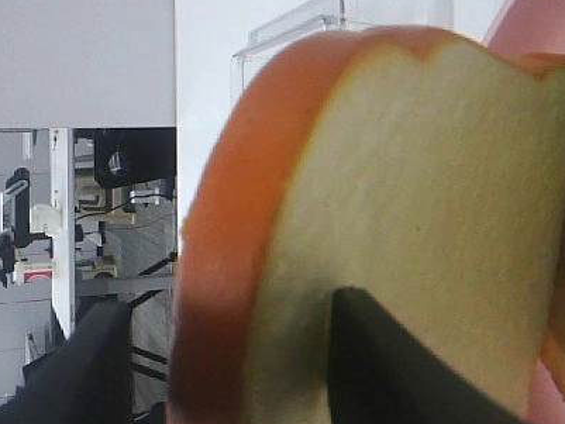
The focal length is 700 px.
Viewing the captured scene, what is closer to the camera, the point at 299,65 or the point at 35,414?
the point at 35,414

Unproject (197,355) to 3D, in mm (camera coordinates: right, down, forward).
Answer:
(-12, 20, 100)

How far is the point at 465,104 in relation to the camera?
134mm

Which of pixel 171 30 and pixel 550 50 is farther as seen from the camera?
pixel 171 30

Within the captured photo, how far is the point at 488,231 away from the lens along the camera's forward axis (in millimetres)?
157

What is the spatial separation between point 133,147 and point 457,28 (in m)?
1.297

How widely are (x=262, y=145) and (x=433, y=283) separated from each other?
55 millimetres

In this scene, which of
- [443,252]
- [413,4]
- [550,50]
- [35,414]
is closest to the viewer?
[35,414]

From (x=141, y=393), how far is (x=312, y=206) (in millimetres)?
4074

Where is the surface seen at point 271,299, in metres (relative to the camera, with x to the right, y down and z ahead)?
(-0.002, 0.012, 0.099)

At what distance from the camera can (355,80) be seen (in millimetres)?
104

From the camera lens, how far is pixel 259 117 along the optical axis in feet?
0.341

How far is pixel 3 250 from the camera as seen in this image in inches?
97.54

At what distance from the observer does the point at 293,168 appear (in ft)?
0.320

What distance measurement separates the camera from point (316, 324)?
0.110 m

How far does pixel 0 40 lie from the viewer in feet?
2.226

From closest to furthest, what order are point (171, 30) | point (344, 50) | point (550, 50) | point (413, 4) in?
point (344, 50) → point (550, 50) → point (413, 4) → point (171, 30)

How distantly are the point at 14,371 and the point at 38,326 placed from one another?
349mm

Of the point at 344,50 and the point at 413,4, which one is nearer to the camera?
the point at 344,50

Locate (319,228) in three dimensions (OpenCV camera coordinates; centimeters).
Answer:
(0.5, 0.2, 10.5)

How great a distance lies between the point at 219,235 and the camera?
0.099 m

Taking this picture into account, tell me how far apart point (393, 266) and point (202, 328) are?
4.1 cm

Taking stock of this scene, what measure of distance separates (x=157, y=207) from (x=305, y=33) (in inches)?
149.09
